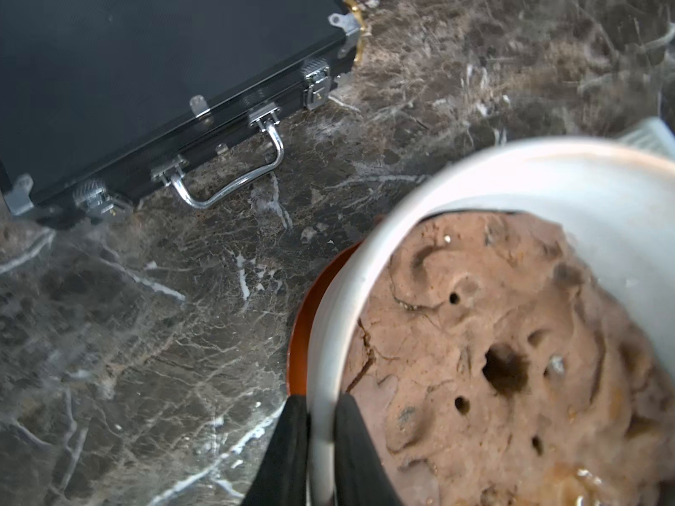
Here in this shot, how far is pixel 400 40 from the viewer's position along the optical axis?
30.3cm

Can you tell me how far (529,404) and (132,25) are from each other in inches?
13.87

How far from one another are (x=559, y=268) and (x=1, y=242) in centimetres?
41.6

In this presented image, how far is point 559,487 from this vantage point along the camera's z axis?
0.136 meters

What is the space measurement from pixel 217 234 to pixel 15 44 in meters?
0.200

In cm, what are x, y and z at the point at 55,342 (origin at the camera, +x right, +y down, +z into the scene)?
(-24.0, 7.1, 22.7)

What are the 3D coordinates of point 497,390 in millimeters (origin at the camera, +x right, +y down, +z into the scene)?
(75, 61, 141)

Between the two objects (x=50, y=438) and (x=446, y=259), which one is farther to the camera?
(x=50, y=438)

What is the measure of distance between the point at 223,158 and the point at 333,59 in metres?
0.130

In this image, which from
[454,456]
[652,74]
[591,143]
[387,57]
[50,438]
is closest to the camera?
[591,143]

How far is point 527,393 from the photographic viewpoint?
13.9cm

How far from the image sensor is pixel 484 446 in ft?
0.441

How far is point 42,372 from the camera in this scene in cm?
22.3

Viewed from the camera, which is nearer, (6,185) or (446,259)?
(446,259)

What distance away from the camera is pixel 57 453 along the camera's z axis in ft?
0.711

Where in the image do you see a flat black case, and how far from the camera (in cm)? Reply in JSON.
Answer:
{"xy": [118, 87], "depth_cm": 20.3}

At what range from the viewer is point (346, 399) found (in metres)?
0.088

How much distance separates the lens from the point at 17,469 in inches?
8.34
